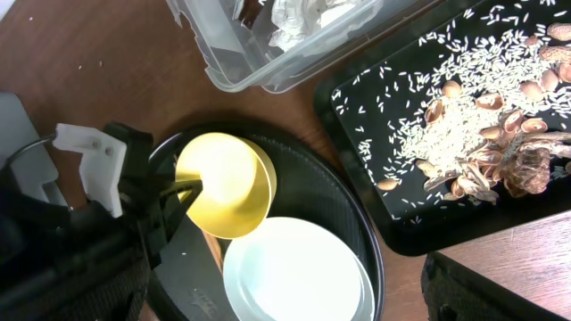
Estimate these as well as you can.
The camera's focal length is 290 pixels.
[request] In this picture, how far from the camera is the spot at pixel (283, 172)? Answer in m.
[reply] approximately 0.336 metres
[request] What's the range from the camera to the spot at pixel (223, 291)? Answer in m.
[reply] approximately 0.402 metres
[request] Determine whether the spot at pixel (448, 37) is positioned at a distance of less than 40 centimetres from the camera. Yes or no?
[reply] yes
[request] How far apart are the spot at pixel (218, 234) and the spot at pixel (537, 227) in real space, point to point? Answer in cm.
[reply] approximately 32.0 centimetres
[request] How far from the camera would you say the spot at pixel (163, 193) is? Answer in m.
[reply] approximately 0.277 metres
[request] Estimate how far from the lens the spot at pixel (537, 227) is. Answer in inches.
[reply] approximately 10.3 inches
